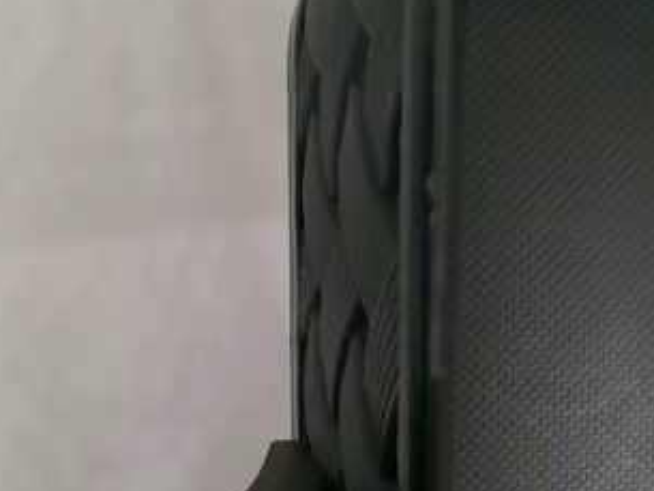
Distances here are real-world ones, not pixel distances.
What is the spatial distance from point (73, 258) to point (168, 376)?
0.036m

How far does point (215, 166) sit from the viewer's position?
214 millimetres

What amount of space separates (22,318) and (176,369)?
39 millimetres

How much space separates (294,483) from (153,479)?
120 millimetres

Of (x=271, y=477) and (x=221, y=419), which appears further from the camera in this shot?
(x=221, y=419)

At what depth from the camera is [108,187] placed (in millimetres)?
204

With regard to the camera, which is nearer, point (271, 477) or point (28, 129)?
point (271, 477)

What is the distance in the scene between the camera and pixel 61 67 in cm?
20.4

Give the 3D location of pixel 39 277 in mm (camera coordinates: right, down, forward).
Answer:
(-68, 8, 195)

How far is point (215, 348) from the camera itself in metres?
0.207

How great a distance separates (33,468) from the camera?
187 mm

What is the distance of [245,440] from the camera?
0.675ft

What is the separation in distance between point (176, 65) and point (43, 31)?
3.3 centimetres

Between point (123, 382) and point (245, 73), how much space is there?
8.4cm

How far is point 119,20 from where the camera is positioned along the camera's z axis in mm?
211

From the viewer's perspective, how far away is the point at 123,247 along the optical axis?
203 mm

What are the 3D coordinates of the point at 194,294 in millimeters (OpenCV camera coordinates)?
(-33, 12, 207)

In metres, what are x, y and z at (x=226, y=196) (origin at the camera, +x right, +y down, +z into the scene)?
(-0.026, -0.012, 0.214)

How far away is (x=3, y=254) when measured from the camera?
0.632ft
